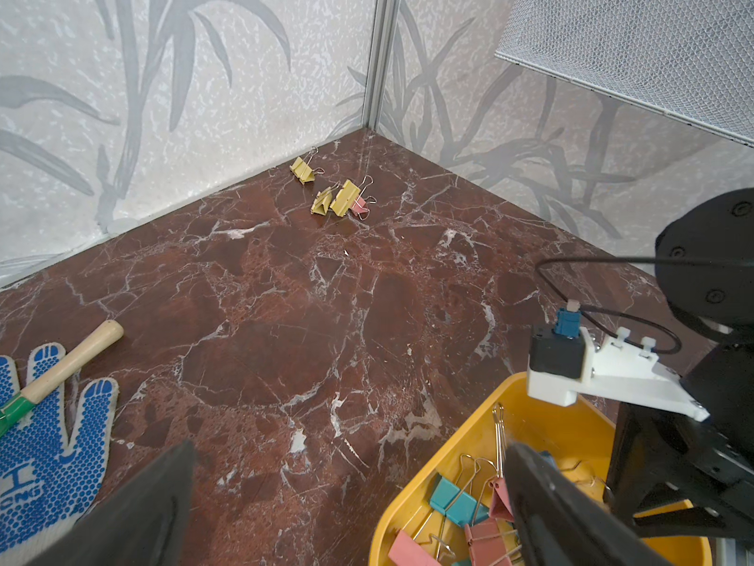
Q: distance left right from fingers to the blue-dotted glove?
A: Close to 24.4cm left.
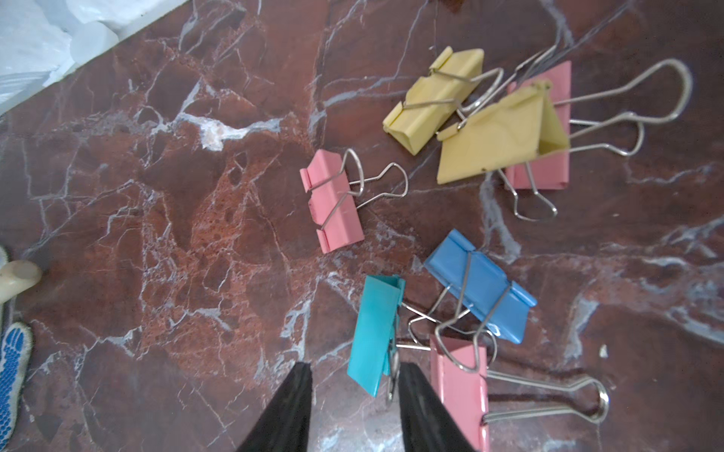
Q: distance left right from fingers to the pink clip located at (340, 232)?
A: Close to 0.8cm left.
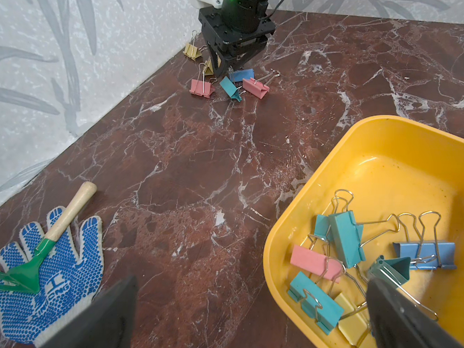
Q: distance left right from fingers to the glove?
A: Close to 25.9cm left.
